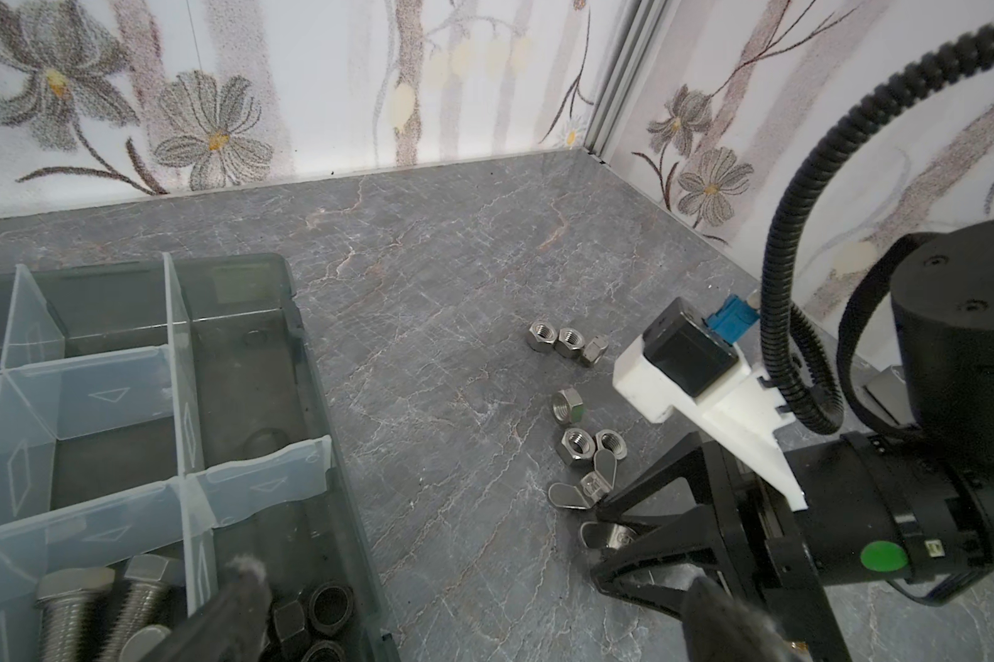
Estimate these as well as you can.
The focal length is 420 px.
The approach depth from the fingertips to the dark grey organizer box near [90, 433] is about twelve centimetres.
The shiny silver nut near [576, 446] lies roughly twenty-two centimetres from the fingertips.
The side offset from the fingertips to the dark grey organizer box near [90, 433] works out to twenty centimetres left.
